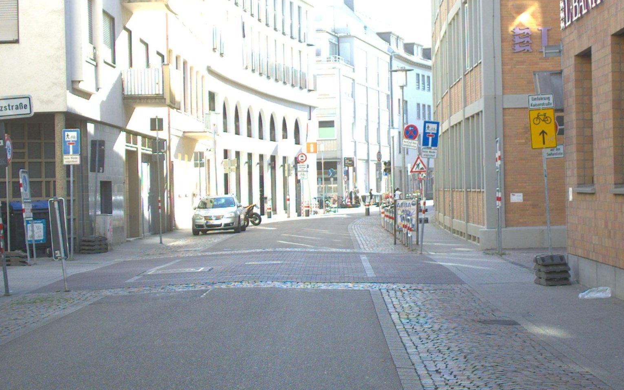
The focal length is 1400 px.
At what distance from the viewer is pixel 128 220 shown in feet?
138

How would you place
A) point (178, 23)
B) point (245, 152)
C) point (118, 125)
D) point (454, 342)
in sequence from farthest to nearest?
1. point (245, 152)
2. point (178, 23)
3. point (118, 125)
4. point (454, 342)

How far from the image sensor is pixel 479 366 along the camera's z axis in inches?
489

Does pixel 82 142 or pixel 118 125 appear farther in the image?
pixel 118 125

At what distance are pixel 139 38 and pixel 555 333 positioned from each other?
31.3m

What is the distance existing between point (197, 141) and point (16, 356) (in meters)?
46.6

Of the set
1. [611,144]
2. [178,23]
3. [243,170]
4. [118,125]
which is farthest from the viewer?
[243,170]

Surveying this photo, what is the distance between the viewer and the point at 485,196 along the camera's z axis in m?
38.0

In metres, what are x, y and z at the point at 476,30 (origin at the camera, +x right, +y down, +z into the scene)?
(4.60, -4.59, 39.22)

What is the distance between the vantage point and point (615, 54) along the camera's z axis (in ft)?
64.5

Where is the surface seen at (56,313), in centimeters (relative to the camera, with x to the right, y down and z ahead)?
(-342, 157, 1870)

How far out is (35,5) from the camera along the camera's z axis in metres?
34.4

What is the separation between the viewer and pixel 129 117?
41947 mm

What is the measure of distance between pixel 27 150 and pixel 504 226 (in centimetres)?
1157

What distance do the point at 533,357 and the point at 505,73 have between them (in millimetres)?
21534

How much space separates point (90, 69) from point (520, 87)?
35.0 ft

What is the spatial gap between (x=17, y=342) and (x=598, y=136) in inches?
418

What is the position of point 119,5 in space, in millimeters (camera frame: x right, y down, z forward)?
(-5596, -5470, 40757)

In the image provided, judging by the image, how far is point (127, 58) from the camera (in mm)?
42103

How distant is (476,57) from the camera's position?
129ft

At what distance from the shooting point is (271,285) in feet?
71.9

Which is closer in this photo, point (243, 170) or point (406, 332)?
point (406, 332)

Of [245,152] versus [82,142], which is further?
[245,152]
